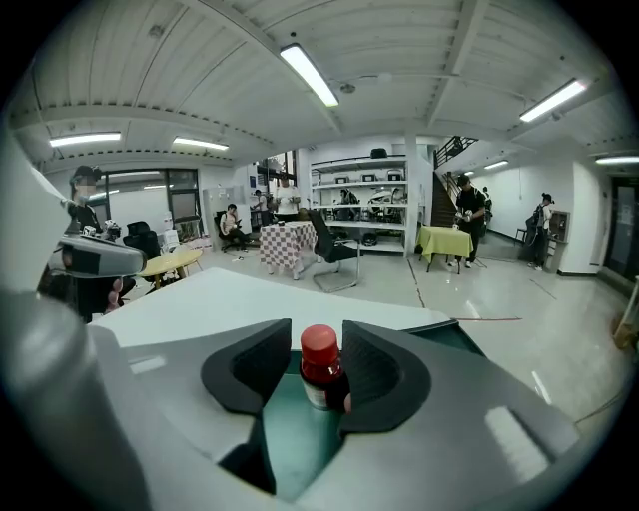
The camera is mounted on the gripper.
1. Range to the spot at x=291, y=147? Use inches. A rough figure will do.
I'd say 148 inches.
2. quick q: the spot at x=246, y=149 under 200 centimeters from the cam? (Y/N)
N.
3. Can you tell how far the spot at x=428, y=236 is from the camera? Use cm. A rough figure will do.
I'd say 207 centimeters.
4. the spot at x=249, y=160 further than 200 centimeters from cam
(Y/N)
Y.
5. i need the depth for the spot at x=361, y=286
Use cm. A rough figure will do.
The spot at x=361, y=286 sits about 196 centimeters away.
